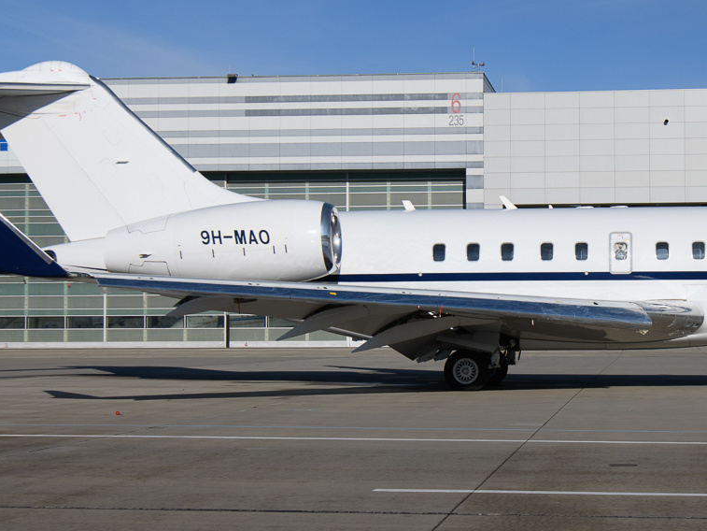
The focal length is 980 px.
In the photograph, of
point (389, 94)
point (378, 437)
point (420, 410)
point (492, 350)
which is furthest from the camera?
point (389, 94)

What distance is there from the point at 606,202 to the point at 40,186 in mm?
25199

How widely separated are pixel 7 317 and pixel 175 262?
26244 mm

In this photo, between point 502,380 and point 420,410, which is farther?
point 502,380

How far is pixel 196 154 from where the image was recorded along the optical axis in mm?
40689

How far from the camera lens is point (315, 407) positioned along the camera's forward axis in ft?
51.2

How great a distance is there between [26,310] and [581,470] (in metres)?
36.6

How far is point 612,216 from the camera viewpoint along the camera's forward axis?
59.7 ft

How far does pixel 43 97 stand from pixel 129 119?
153 centimetres

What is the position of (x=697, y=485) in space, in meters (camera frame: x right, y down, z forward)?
(2.96, 1.90, 8.17)

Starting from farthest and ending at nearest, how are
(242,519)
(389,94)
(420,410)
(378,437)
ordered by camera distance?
1. (389,94)
2. (420,410)
3. (378,437)
4. (242,519)

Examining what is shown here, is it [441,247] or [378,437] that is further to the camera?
[441,247]

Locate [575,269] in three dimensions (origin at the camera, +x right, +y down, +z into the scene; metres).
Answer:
(4.15, 0.08, 17.92)

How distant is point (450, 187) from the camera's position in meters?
40.1

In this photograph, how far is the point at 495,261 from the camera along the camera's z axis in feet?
60.5

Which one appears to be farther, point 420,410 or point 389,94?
point 389,94

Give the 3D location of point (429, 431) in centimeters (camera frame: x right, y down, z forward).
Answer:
(95, 206, 1213)

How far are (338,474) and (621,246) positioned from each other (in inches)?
400

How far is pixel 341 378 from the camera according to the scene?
22195 millimetres

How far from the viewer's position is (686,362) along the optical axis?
27.0 meters

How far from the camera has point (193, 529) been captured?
7072 mm

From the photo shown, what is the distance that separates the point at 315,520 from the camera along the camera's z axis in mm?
7275

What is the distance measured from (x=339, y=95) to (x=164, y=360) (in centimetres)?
1332
